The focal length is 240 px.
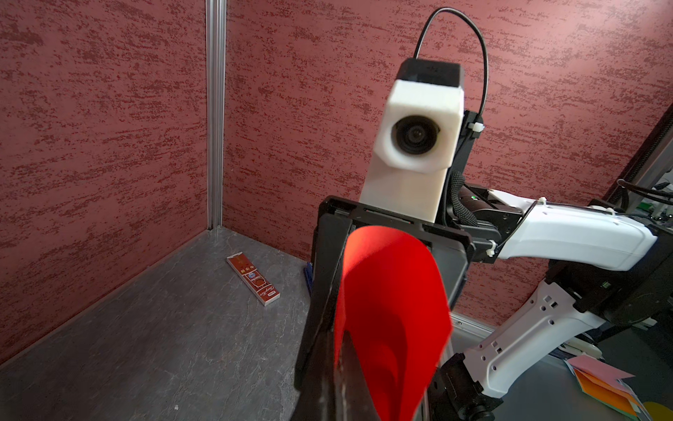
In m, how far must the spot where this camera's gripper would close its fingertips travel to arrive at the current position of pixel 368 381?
0.02

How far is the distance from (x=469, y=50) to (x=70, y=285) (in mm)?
948

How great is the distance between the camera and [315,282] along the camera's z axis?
4.76 inches

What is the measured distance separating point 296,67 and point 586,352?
111.7cm

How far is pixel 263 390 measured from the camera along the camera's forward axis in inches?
17.61

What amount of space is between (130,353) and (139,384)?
6.7 centimetres

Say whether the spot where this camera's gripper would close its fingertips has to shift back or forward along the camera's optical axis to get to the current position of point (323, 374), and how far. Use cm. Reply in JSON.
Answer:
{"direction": "back", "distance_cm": 2.5}

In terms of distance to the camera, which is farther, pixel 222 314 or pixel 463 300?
pixel 463 300

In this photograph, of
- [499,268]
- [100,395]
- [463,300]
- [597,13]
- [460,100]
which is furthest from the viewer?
[463,300]

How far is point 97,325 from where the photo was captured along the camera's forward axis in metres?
0.47

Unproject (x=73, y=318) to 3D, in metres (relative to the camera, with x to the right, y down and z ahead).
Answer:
(-0.523, 0.206, 0.473)

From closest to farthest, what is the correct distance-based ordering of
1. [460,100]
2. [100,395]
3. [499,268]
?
1. [460,100]
2. [100,395]
3. [499,268]

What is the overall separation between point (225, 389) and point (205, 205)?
539 millimetres

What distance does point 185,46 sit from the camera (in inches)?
22.03

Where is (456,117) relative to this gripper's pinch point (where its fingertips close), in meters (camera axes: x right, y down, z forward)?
(0.050, -0.085, 0.001)

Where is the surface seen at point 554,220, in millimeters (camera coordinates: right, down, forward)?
(229, 12, 245)

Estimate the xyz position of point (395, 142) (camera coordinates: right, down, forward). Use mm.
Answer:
(29, -29, 112)

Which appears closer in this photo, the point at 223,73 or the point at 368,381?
the point at 368,381

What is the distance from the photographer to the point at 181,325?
51.1 centimetres

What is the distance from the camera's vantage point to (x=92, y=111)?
1.385ft

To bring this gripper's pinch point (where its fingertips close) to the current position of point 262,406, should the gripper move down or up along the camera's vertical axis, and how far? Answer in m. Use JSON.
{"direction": "down", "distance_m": 0.283}

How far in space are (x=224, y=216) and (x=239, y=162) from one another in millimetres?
211

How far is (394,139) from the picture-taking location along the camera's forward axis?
111mm

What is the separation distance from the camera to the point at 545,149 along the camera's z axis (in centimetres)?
54.0

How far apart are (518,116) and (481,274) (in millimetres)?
400

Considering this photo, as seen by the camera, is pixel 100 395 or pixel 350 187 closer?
pixel 100 395

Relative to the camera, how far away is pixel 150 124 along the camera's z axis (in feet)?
1.75
